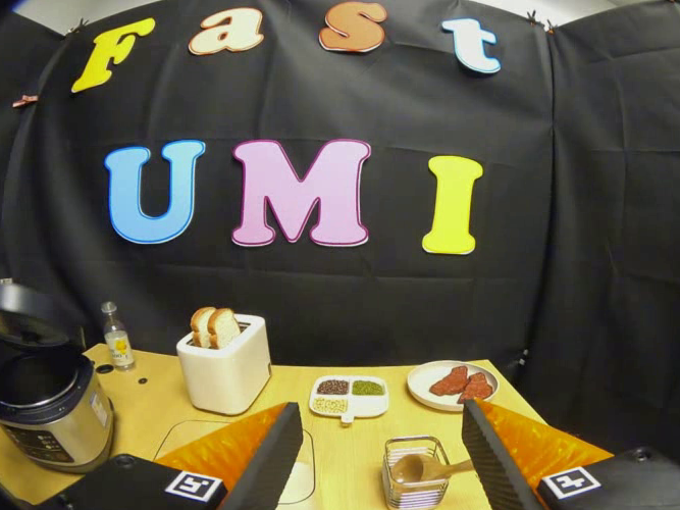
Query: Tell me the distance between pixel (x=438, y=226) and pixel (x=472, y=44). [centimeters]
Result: Roughly 74.6 centimeters in a straight line.
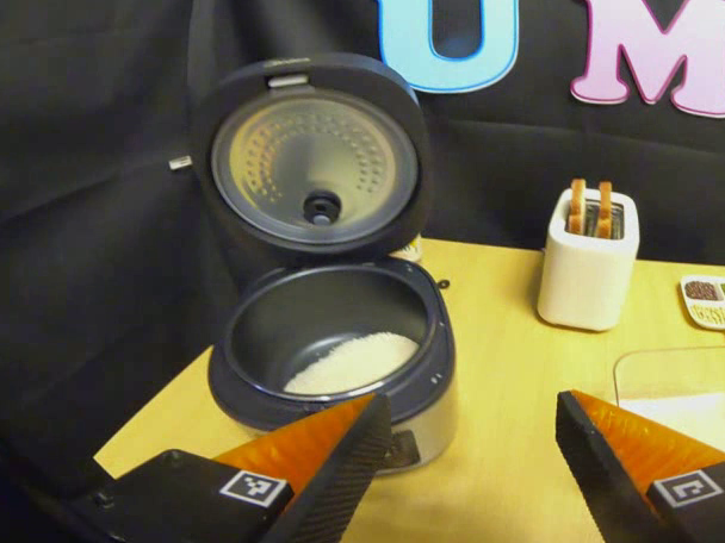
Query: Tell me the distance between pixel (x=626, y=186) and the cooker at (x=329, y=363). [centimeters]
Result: Roughly 65.8 centimeters in a straight line.
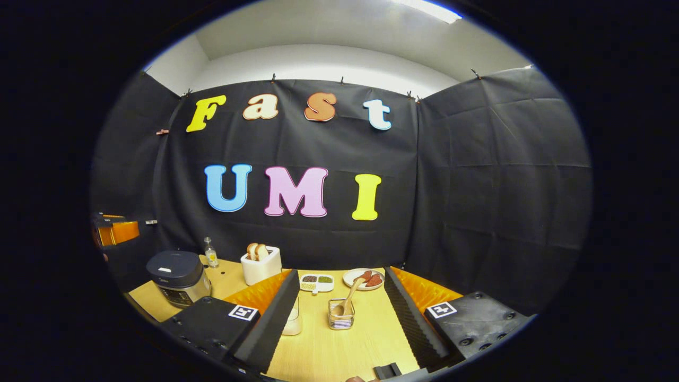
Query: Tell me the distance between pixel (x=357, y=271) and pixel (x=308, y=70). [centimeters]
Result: Roughly 161.2 centimeters in a straight line.
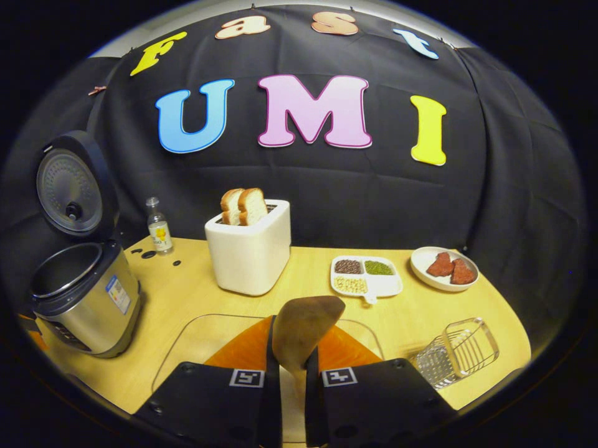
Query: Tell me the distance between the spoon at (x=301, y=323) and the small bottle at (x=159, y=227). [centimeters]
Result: Roughly 54.3 centimeters in a straight line.
